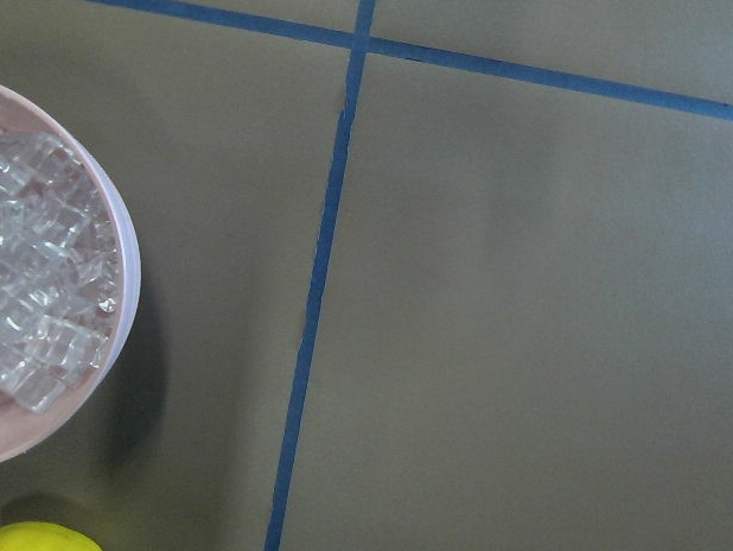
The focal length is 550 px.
### What's the camera depth reading for point [543, 32]?
around 36.4 cm

### Tell me the distance between the camera and point [643, 132].
around 37.0 cm

### What distance separates point [579, 296] from the camera?
around 37.6 cm

